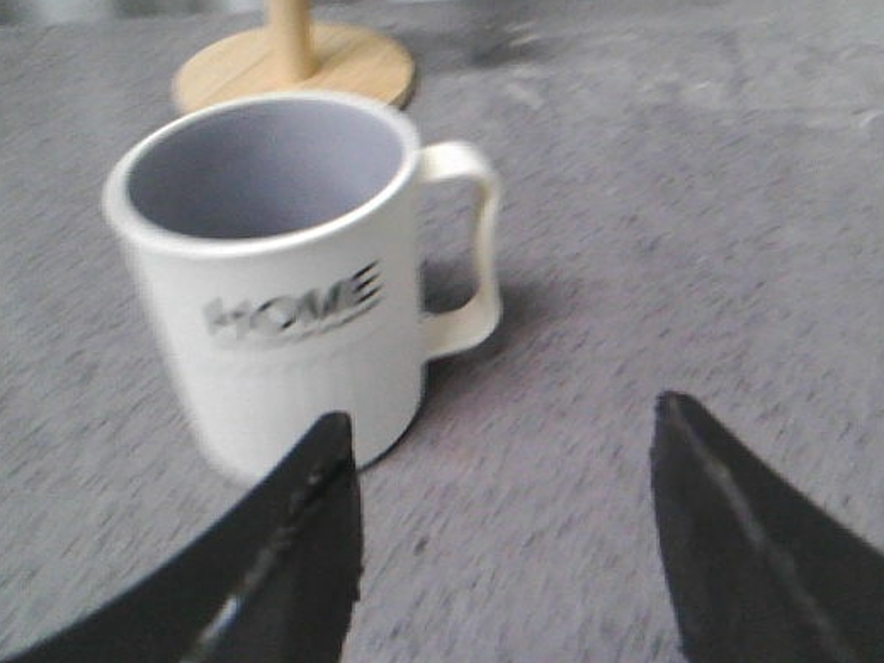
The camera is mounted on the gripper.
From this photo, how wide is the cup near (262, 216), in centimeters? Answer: 10.5 cm
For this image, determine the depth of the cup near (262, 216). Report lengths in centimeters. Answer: 26.2 cm
